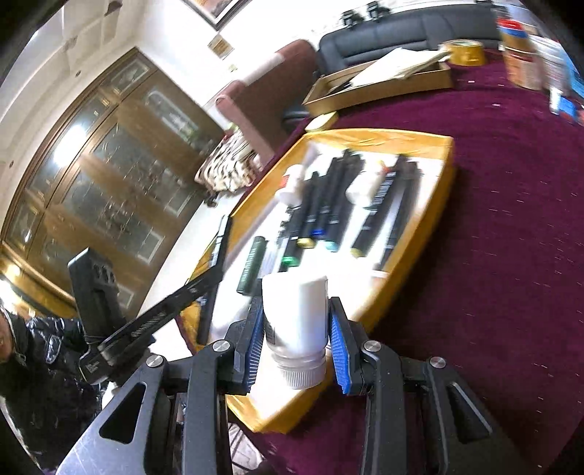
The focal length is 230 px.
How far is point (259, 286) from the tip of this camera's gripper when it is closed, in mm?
127

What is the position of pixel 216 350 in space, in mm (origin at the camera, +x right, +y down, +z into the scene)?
(-29, 39, 75)

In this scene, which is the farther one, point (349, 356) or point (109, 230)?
point (109, 230)

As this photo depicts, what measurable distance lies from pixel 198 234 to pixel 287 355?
8.282 ft

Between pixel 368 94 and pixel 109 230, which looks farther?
pixel 109 230

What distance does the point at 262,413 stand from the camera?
161 millimetres

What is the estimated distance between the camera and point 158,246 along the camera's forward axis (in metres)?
2.600

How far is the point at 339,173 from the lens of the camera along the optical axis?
0.847ft

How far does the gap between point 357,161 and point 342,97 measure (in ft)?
0.630

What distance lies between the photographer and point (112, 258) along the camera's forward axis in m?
2.186

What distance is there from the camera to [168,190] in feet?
8.453

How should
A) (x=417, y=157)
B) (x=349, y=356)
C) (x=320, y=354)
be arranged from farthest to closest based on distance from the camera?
(x=417, y=157) → (x=320, y=354) → (x=349, y=356)

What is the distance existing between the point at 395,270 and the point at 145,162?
3.101 m

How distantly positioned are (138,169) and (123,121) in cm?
71.4

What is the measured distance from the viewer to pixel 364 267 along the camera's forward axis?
18.9 centimetres

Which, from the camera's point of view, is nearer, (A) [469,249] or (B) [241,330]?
(B) [241,330]

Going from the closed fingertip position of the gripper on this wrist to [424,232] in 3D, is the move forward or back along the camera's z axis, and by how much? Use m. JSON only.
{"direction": "forward", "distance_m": 0.022}

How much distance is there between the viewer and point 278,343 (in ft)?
0.326

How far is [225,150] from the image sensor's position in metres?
2.014

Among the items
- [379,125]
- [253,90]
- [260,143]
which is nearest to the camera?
[379,125]

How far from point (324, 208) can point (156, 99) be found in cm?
328.6

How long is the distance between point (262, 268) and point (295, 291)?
17.0cm

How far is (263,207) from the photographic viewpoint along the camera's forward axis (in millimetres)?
318

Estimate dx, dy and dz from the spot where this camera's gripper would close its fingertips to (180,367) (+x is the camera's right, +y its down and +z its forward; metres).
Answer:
(-0.044, 0.009, -0.060)

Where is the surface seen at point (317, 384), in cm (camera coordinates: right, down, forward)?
(1.2, 7.1, 10.1)

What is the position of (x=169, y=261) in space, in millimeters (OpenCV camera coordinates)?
(-1589, 174, 2571)

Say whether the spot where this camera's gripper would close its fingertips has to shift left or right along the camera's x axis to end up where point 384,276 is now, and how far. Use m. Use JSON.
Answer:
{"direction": "right", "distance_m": 0.057}
